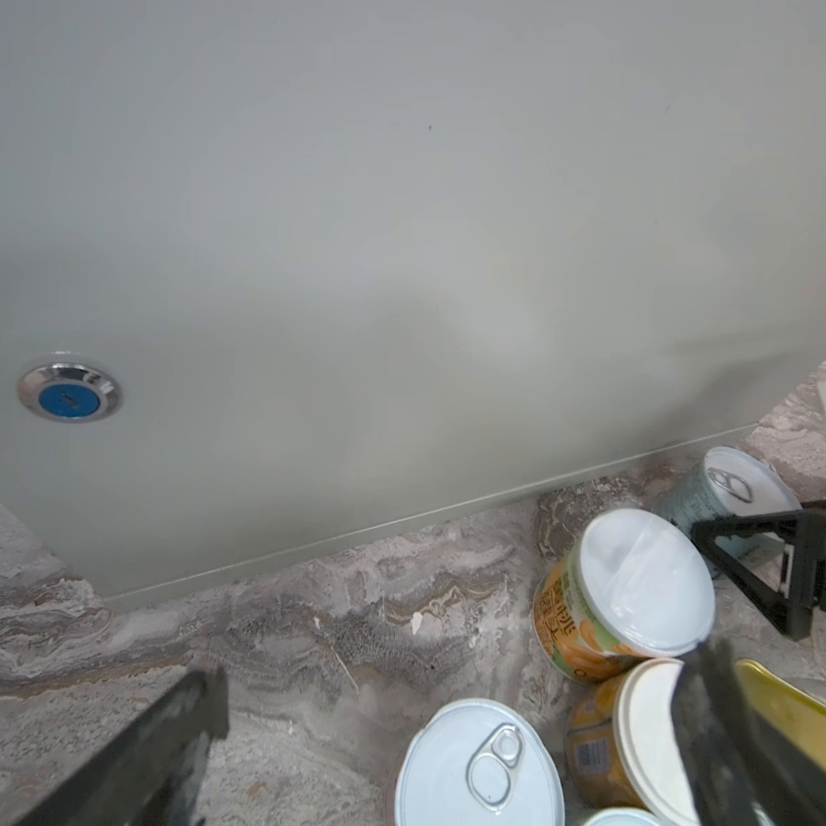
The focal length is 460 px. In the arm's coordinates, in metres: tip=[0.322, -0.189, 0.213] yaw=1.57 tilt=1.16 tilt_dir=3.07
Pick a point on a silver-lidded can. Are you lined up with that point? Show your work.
Silver-lidded can: at (732, 486)
Spot straight below the gripper: (377, 784)
Gap right in the image ≈ 0.226 m
Gap up in the image ≈ 0.149 m
Image right, in the arm's axes = (cos(yaw), sin(yaw)) = (cos(1.57), sin(1.57)) = (0.001, 1.000)
Image up, in the arm's axes = (-sin(yaw), cos(yaw)) = (-1.000, 0.001)
Move = gap right × image right + gap up × image up = 0.226 × (0.001, 1.000) + 0.149 × (-1.000, 0.001) = (-0.149, 0.226) m
Goal = tip + move = (0.322, -0.189) + (-0.149, 0.226) = (0.173, 0.037) m
Distance to move = √((-0.149)² + 0.226²) = 0.271 m
Lined up (within 0.02 m)? 0.271 ≥ 0.02, so no
